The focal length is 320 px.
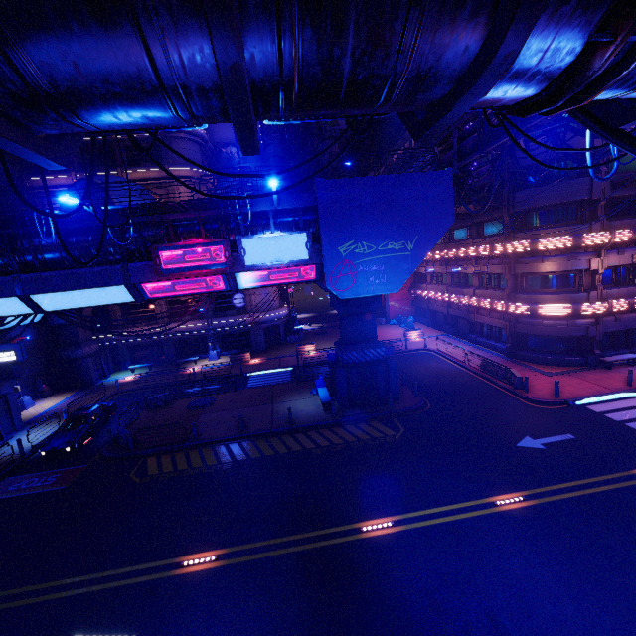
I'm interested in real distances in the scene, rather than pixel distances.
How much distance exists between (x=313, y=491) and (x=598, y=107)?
567 inches

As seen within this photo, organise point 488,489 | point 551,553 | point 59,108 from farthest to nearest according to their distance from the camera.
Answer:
point 488,489, point 551,553, point 59,108

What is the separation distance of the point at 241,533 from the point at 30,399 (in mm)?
26786

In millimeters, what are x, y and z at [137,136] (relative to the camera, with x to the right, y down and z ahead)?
(-19922, -20032, 35125)

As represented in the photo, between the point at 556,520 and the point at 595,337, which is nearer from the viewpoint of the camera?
the point at 556,520

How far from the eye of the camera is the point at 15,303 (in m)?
15.9

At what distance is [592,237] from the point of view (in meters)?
21.0

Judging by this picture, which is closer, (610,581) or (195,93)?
(195,93)

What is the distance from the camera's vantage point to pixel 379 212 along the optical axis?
16609 millimetres

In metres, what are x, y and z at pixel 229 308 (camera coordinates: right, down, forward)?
(-10.43, -1.11, 37.28)

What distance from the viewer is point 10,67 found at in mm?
1700

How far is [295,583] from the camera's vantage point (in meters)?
9.67

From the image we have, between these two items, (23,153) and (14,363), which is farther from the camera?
(14,363)

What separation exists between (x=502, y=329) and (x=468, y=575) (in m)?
23.4

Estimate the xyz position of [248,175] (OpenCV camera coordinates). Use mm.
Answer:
(-968, -1999, 4457)

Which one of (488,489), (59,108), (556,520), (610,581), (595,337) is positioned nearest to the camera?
(59,108)

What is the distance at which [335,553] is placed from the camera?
34.7ft

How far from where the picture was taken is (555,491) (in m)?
12.1

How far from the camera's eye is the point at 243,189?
67.1 feet

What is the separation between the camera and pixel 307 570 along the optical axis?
396 inches

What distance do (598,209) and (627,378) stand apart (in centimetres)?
1111

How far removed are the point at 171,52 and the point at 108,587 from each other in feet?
47.4

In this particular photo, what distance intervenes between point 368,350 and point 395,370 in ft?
6.95
